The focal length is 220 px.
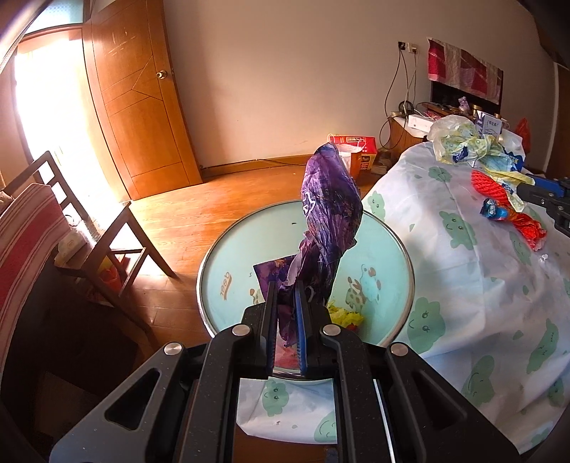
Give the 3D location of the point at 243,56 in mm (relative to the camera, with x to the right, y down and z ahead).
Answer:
(-294, -1245, 1152)

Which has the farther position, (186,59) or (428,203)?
(186,59)

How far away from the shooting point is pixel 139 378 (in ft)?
0.144

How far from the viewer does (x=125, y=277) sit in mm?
1023

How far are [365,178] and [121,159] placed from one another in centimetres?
204.2

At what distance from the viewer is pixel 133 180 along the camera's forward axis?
1601 mm

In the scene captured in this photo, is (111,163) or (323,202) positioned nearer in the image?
(323,202)

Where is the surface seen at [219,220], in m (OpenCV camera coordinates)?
(-0.404, -0.083, 1.317)

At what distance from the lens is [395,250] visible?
219 mm

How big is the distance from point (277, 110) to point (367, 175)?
2.755ft

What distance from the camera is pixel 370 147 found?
1389 mm

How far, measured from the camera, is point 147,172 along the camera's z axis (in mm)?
1574

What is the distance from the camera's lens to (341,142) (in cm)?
145.0

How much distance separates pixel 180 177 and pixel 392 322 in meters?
1.852

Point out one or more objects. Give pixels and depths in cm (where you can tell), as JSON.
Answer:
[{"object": "blown-out doorway", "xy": [53, 107]}, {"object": "orange wooden floor", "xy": [221, 199], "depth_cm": 149.3}]

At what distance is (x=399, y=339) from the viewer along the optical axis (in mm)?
201

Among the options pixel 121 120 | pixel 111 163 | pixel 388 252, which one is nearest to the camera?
pixel 388 252

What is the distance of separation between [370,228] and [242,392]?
0.335 m
